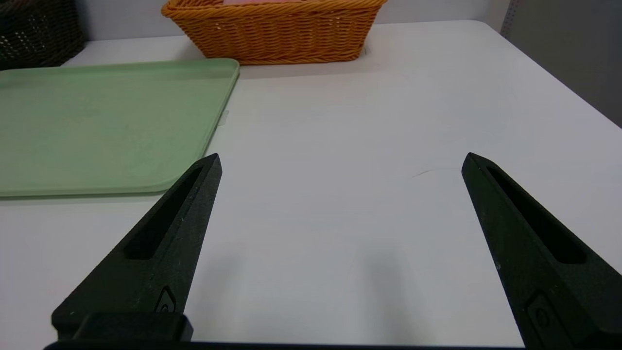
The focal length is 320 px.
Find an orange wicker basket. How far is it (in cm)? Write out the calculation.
Pixel: (305, 30)
Endpoints: (184, 32), (367, 32)
Size in the image = 367 − 184 = 183 px
Actual size ≈ 24.4 cm
Distance = focal length × actual size ÷ size in the image = 320 × 24.4 ÷ 183 = 42.7 cm
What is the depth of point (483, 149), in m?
0.288
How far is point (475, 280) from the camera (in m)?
0.193
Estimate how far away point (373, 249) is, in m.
0.215
